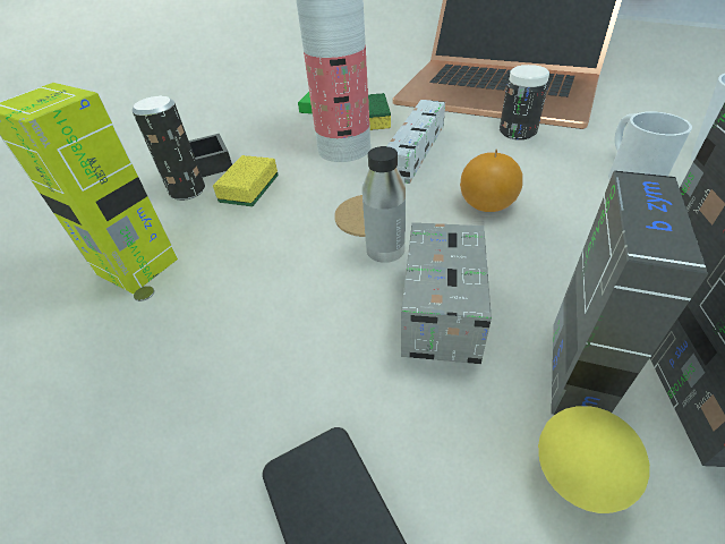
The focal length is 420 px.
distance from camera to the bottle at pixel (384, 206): 441 mm
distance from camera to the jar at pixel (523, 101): 641 mm
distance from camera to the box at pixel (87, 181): 400 mm
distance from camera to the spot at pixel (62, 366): 415 mm
